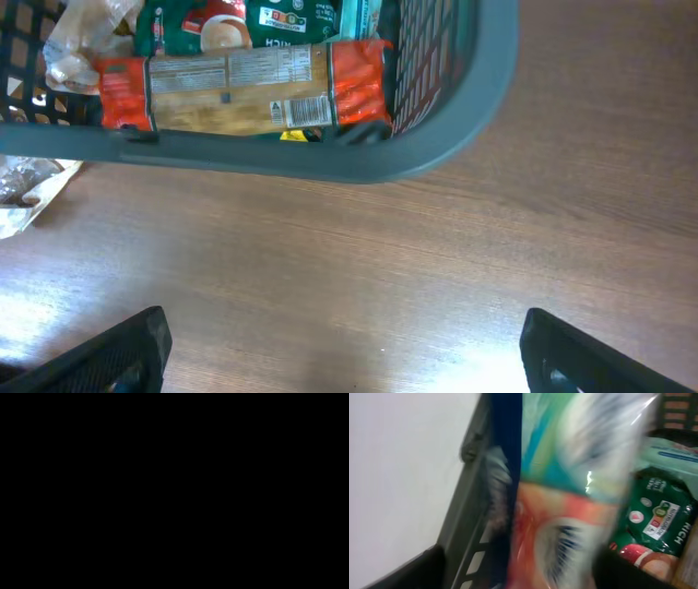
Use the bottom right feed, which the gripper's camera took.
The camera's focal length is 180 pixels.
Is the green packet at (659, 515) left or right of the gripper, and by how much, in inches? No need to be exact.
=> right 6 in
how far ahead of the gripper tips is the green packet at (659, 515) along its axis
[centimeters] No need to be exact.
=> ~10 cm
